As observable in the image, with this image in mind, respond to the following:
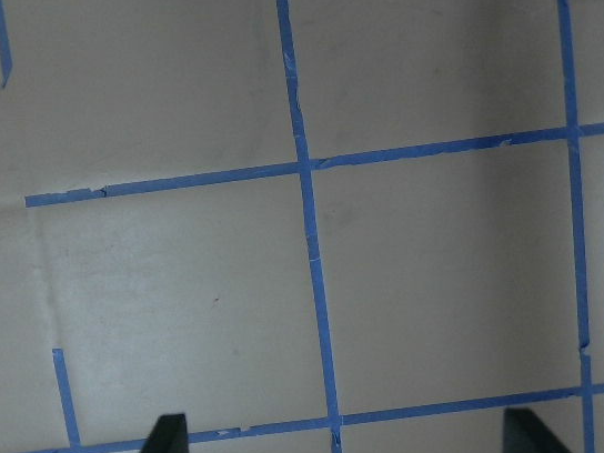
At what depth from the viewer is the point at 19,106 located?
0.45 m

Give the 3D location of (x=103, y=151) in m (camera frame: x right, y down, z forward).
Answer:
(-0.173, -0.065, 0.451)

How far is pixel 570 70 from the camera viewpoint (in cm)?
44.1

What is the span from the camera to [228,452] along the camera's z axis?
481 millimetres

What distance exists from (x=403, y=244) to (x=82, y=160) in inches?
11.51

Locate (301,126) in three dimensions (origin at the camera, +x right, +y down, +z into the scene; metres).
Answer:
(0.000, -0.087, 0.447)

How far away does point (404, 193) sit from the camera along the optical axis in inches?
17.84

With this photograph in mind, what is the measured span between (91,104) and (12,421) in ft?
0.99

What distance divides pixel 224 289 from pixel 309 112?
0.17m

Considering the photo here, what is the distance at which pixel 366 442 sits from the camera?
18.84 inches

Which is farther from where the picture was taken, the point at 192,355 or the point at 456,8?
the point at 192,355

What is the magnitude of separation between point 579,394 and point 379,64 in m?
0.35

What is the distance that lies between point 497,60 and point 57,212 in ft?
1.33

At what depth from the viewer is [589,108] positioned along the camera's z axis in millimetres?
444

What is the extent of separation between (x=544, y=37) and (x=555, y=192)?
0.439 feet

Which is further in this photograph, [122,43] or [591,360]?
[591,360]

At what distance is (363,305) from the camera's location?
0.46 meters

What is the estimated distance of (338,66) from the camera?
441 mm

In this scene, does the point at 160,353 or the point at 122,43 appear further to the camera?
the point at 160,353

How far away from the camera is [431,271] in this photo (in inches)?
18.13

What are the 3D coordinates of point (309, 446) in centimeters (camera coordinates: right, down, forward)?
(0.7, 20.7, 47.9)
